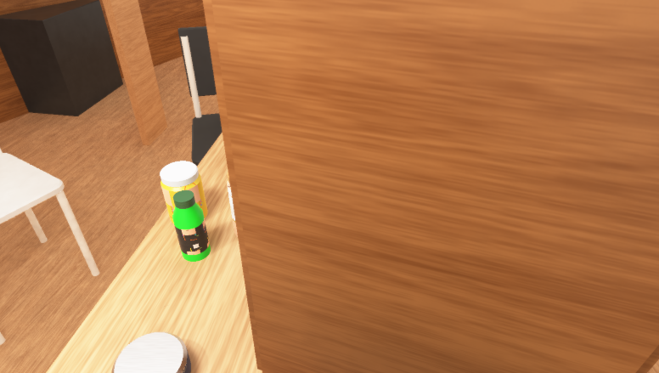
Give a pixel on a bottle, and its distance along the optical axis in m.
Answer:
(190, 227), 0.618 m

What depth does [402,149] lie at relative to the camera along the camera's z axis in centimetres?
27.5

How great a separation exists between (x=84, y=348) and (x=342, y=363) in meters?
0.345

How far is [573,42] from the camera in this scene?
21.1 centimetres

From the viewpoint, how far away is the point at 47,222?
6.478 feet

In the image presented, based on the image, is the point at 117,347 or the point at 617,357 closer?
the point at 617,357

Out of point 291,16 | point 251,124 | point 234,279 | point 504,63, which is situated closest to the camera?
point 504,63

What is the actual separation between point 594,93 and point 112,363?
1.882 ft

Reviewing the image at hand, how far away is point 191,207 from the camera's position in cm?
61.2

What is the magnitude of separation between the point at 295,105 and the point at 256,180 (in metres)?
0.080

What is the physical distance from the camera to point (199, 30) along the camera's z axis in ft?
5.563

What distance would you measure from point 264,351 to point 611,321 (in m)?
0.342

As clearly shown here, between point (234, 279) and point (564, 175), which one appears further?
point (234, 279)

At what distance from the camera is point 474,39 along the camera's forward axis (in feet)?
0.738

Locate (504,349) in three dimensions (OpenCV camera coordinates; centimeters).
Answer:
(14.7, 13.6, 34.9)

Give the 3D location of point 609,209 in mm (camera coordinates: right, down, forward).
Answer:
(168, 14, 253)

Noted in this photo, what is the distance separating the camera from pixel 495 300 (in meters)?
0.322

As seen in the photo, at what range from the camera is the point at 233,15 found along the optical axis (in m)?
0.260

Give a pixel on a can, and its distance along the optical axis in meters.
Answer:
[151, 364], 0.477 meters
